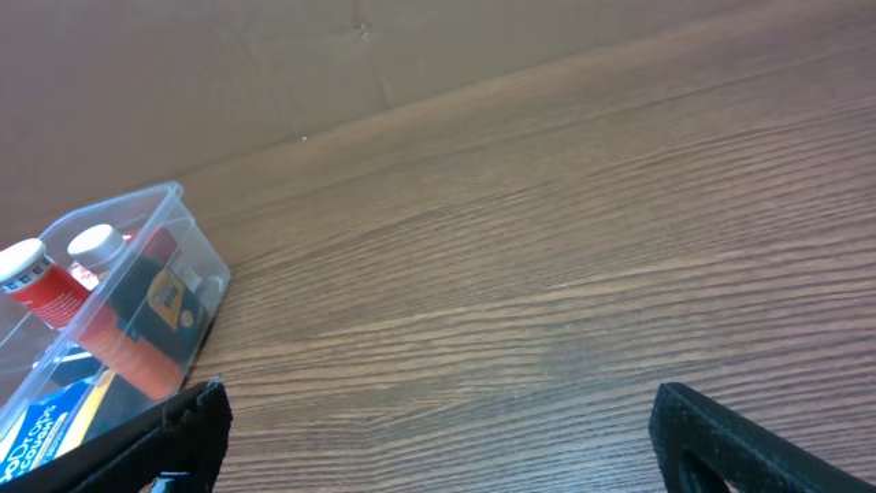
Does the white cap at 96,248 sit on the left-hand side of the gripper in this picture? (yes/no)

Yes

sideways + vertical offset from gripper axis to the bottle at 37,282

Left: 23.6 centimeters and down: 5.8 centimeters

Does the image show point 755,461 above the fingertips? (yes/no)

No

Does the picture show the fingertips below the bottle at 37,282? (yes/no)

Yes

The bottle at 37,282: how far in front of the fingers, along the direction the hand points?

15.5 centimeters

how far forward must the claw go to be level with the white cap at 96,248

19.6 centimeters

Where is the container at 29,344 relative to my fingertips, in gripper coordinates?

Left: 32.8 centimeters, down: 15.0 centimeters and forward: 21.6 centimeters

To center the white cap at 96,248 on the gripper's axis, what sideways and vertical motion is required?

Left: 23.0 centimeters and down: 5.5 centimeters

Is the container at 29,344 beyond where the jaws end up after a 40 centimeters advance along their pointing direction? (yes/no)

No

